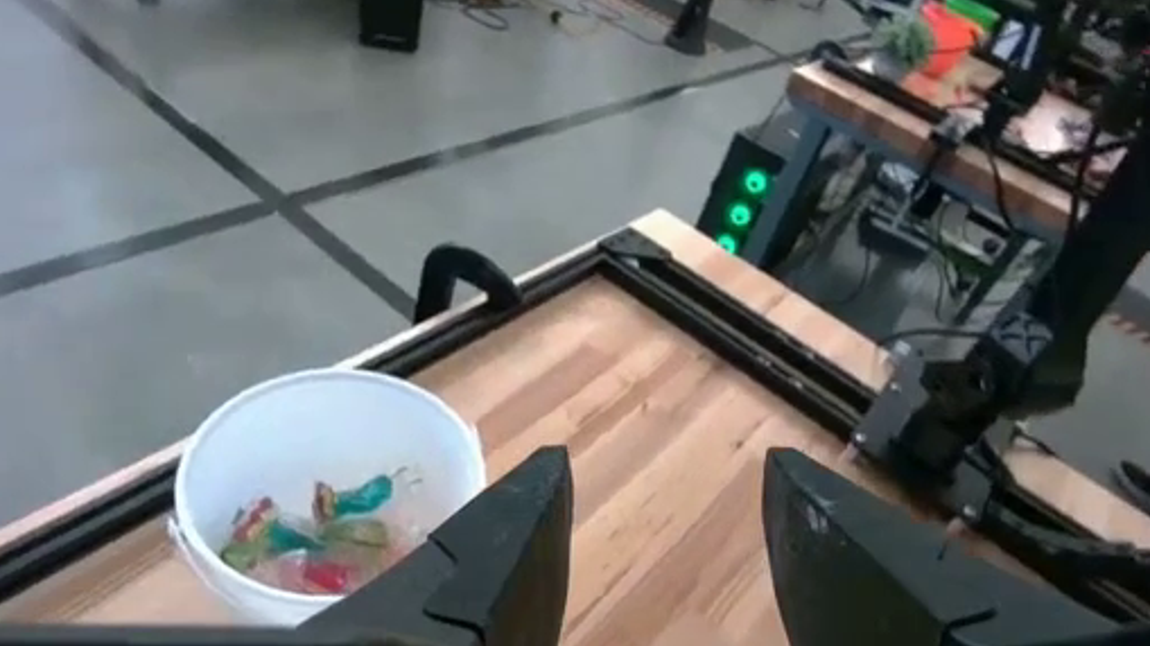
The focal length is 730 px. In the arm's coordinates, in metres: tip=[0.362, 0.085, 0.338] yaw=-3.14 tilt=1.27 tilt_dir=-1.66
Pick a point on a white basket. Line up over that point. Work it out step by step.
White basket: pixel (321, 500)
Spot straight below the gripper: below the picture
Offset right in the picture ~ -0.103 m
Offset up in the picture ~ 0.207 m
Picture right, in the arm's axes = (cos(yaw), sin(yaw)) = (cos(-3.14), sin(-3.14)) = (-1.000, -0.002)
Picture up, in the arm's axes = (-sin(yaw), cos(yaw)) = (0.002, -1.000)
Move = offset right * picture right + offset up * picture up = -0.103 * (-1.000, -0.002) + 0.207 * (0.002, -1.000) = (0.103, -0.207) m
New position = tip + move = (0.362, 0.085) + (0.103, -0.207) = (0.465, -0.122) m
Distance to move = sqrt(0.103**2 + (-0.207)**2) = 0.231 m
Already lined up (within 0.02 m)? 0.231 >= 0.02, so no
